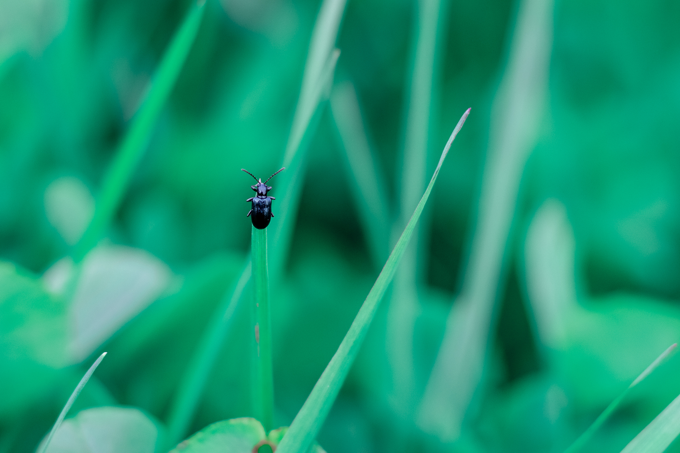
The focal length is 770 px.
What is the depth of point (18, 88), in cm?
12.3
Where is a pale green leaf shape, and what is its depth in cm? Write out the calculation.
Location: (234, 437)
Edges: (170, 452), (319, 445)
Span in pixels = √((319 - 170)² + (452 - 445)²) = 149 px
Physical span ≈ 1.3 cm
Distance = focal length × physical span / span in pixels = 770 × 1.3 / 149 = 6.7 cm
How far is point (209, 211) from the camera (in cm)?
12.4
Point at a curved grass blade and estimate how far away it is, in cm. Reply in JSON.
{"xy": [141, 129], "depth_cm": 9.4}
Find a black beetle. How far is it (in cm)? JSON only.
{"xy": [261, 202], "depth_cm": 8.2}
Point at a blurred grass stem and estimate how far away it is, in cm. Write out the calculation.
Location: (262, 328)
Edges: (257, 229), (267, 430)
Span in pixels = √((267 - 257)² + (430 - 229)²) = 201 px
Physical span ≈ 1.9 cm
Distance = focal length × physical span / span in pixels = 770 × 1.9 / 201 = 7.3 cm
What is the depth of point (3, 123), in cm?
12.1
